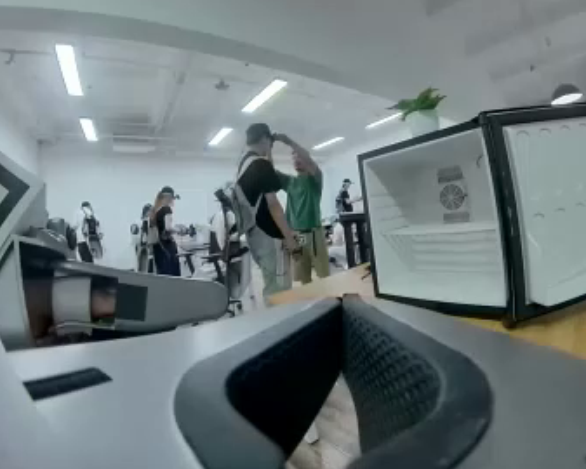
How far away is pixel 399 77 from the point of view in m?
2.196

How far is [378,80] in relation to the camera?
2017 millimetres

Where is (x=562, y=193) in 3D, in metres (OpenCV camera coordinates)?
(0.549, -0.049, 0.371)

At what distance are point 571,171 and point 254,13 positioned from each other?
1.893 m

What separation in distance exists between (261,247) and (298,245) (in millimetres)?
263

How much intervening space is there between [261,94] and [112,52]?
84.64 inches

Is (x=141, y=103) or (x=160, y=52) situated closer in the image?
(x=160, y=52)

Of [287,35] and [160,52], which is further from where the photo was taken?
[160,52]

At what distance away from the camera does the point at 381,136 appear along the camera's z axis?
15.540 feet

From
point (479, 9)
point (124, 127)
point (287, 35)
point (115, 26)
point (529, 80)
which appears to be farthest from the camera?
point (124, 127)

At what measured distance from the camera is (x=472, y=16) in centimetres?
220.4

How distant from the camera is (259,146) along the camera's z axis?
195.0 cm

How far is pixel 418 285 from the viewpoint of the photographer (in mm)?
747

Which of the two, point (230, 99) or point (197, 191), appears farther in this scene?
point (197, 191)

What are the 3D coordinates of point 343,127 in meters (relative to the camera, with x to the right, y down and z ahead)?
(0.982, -2.128, 4.895)

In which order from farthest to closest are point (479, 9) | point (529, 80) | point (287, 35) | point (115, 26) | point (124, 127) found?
1. point (124, 127)
2. point (529, 80)
3. point (479, 9)
4. point (287, 35)
5. point (115, 26)

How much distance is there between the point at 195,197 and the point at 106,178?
181.6 cm

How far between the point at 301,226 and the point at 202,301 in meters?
2.072

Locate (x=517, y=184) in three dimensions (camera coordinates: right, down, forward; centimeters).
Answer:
(43.9, -7.5, 39.9)

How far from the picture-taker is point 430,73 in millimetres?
2563

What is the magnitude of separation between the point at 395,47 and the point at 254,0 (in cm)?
164.3

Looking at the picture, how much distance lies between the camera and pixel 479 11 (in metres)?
2.088

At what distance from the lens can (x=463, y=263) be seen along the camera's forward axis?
735mm
